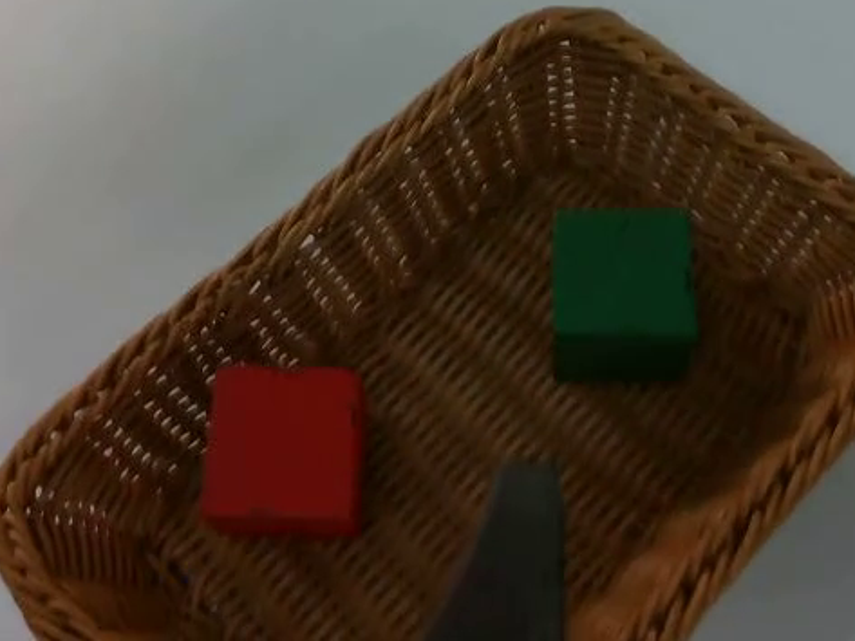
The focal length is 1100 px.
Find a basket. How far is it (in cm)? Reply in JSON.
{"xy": [749, 134], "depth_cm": 40.4}
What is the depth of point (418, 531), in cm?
39.8
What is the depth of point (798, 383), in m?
0.408
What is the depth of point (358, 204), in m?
0.411
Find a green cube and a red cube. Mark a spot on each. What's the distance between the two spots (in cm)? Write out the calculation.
Green cube: pixel (622, 287), depth ≈ 38.0 cm
Red cube: pixel (281, 448), depth ≈ 36.0 cm
Offset in the image plane ≈ 12.5 cm
Depth offset = 38.0 - 36.0 = 2.0 cm
Total distance = √(offset in the image plane² + depth offset²) = √(12.5² + 2.0²) = 12.7 cm
